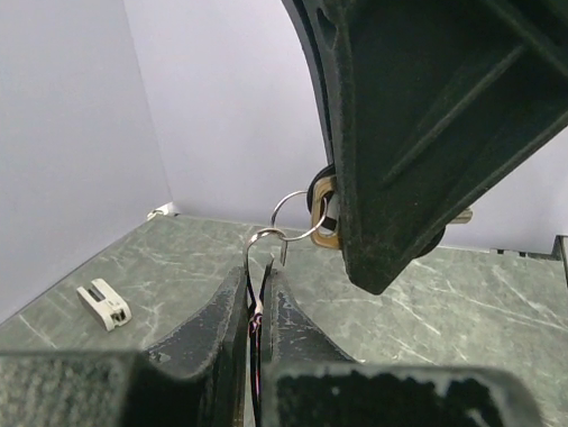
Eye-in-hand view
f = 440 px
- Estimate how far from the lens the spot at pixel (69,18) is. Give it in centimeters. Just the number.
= 68.1
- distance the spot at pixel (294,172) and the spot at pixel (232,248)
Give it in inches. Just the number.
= 6.9
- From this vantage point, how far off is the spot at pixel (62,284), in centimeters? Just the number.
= 68.4
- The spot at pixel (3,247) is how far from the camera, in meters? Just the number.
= 0.631
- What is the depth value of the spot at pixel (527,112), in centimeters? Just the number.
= 11.2
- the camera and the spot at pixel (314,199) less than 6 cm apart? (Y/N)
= N
